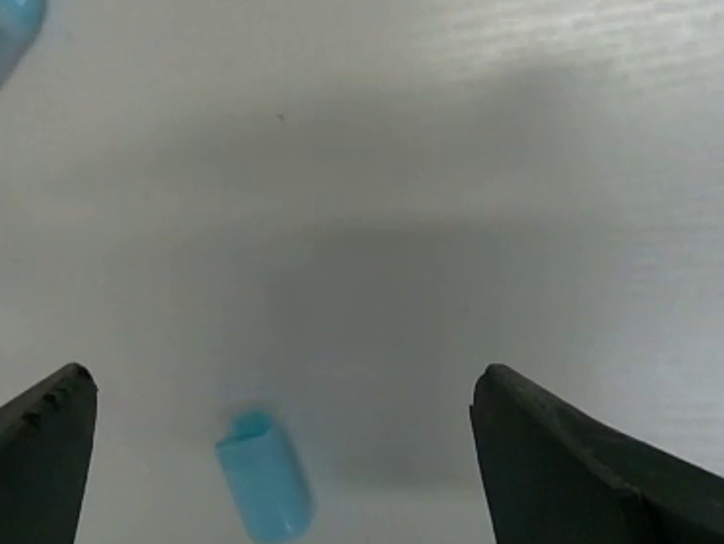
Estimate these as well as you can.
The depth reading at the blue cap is 0.260m.
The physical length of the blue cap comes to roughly 0.047m.
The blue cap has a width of 0.025m.
